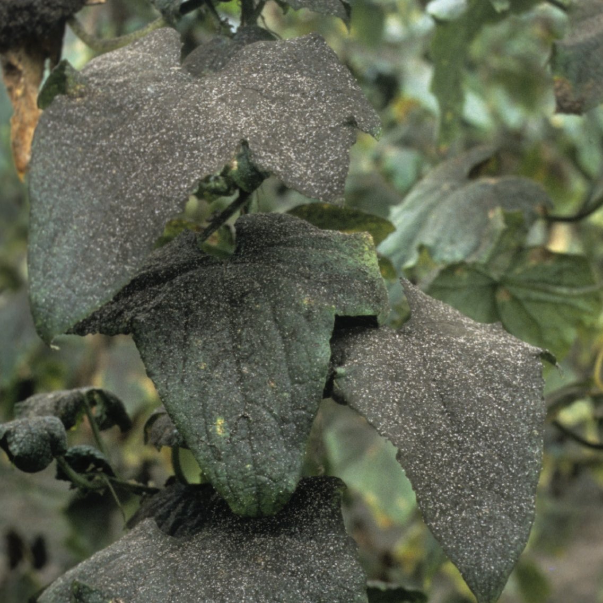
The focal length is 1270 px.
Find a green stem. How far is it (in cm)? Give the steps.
Location: (113, 41)
Edges: (79, 37), (166, 24)
Size in the image = √((166 − 79)² + (37 − 24)²) = 88 px
Physical size ≈ 3.8 cm
Depth = focal length × physical size ÷ size in the image = 1270 × 3.8 ÷ 88 = 54.8 cm
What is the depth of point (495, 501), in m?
0.400
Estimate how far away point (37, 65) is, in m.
0.556
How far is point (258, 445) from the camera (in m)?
0.409
